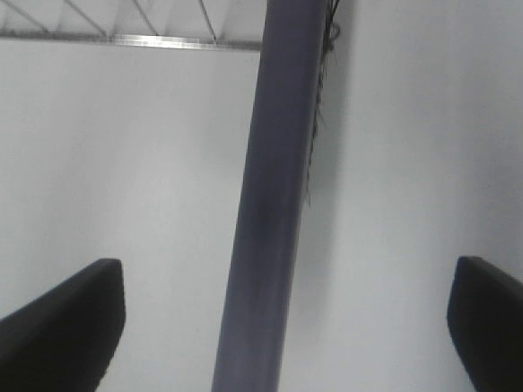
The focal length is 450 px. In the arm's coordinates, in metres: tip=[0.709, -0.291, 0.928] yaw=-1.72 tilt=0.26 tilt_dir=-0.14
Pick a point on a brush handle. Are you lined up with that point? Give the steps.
Brush handle: pixel (274, 205)
Spot straight below the gripper: (283, 222)
Gap right in the image ≈ -0.004 m
Gap up in the image ≈ 0.007 m
Image right, in the arm's axes = (cos(yaw), sin(yaw)) = (cos(-1.72), sin(-1.72)) = (-0.149, -0.989)
Image up, in the arm's axes = (-sin(yaw), cos(yaw)) = (0.989, -0.149)
Move = gap right × image right + gap up × image up = -0.004 × (-0.149, -0.989) + 0.007 × (0.989, -0.149) = (0.008, 0.003) m
Target = tip + move = (0.709, -0.291) + (0.008, 0.003) = (0.717, -0.288) m
Length of the move = √(0.008² + 0.003²) = 0.009 m
Lined up (within 0.02 m)? 0.009 < 0.02, so yes
